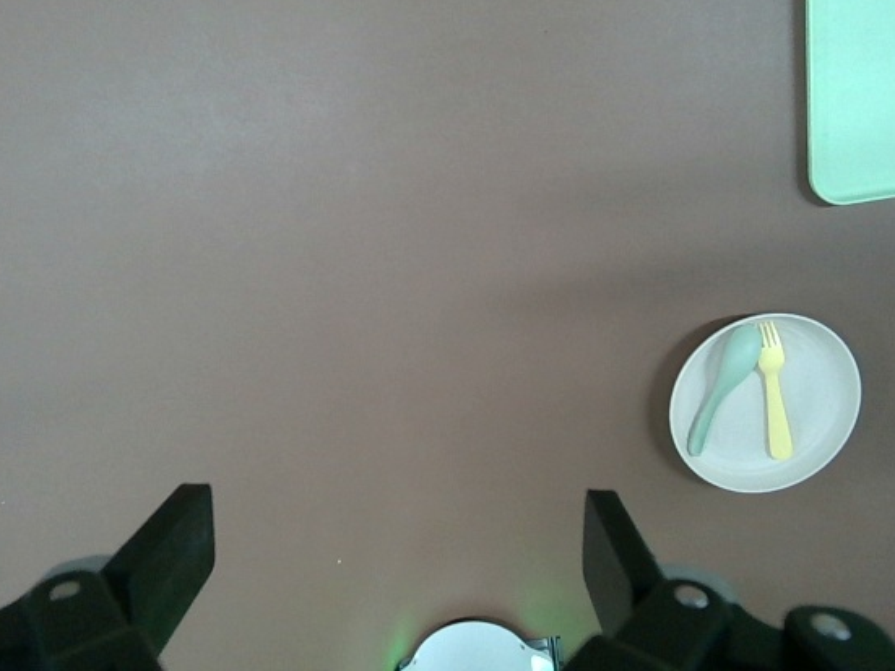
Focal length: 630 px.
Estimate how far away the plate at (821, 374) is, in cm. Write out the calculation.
Physical size ≈ 19.6 cm
Opposite edges: (671, 402), (860, 402)
Size in pixels = 860 - 671 = 189 px
Depth = focal length · physical size / size in pixels = 630 · 19.6 / 189 = 65.3 cm
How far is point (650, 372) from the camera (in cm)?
66.2
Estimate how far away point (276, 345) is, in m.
0.65
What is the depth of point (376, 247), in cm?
62.7
